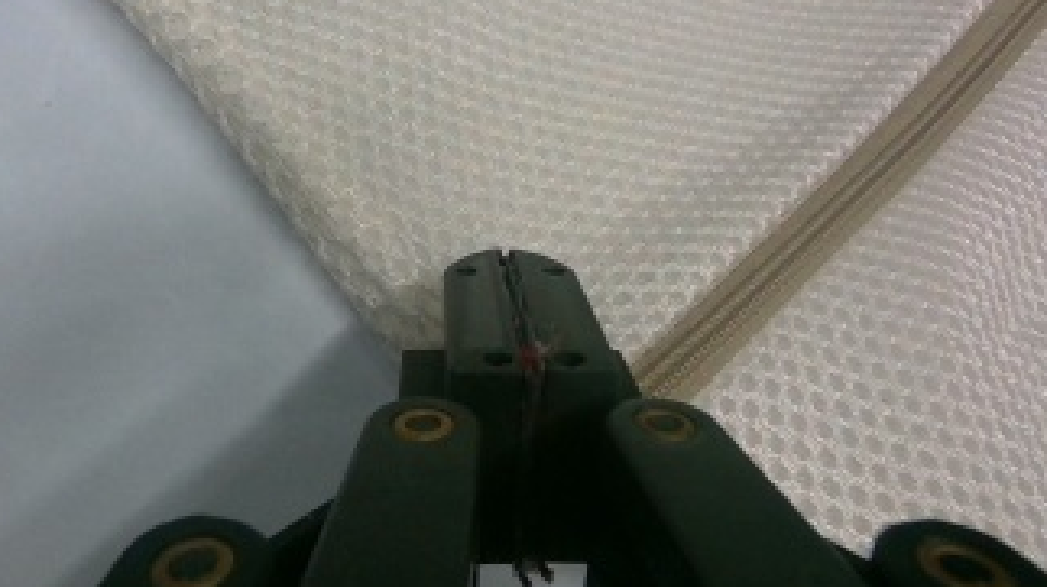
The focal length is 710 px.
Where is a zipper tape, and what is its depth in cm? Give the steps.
Location: (886, 160)
Opposite edges: (872, 134), (911, 173)
Span in pixels = √((911 − 872)² + (173 − 134)²) = 55 px
Actual span ≈ 1.0 cm
Depth = focal length × actual span ÷ span in pixels = 710 × 1.0 ÷ 55 = 12.9 cm
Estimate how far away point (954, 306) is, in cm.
11.7
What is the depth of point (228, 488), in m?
0.100
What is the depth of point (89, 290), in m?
0.105
